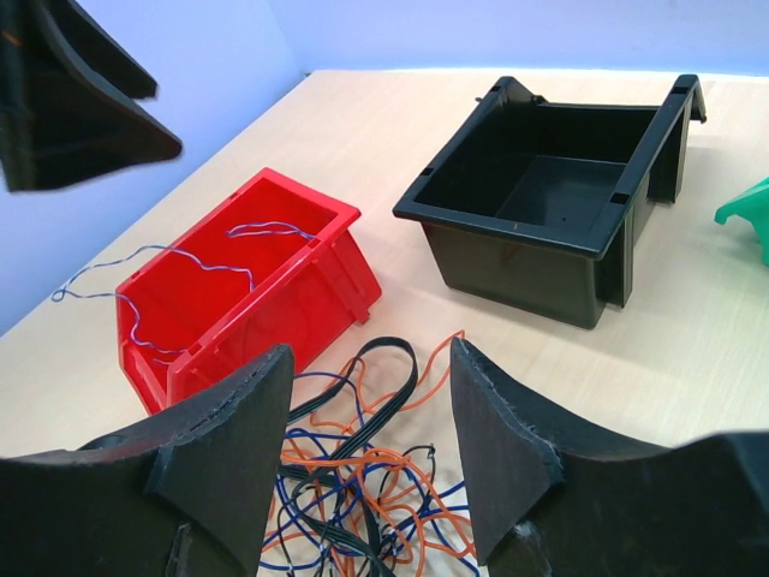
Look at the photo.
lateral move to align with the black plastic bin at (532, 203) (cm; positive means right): 11.3
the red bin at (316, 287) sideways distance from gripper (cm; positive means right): -3.7
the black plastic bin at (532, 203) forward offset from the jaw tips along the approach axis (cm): 19.0
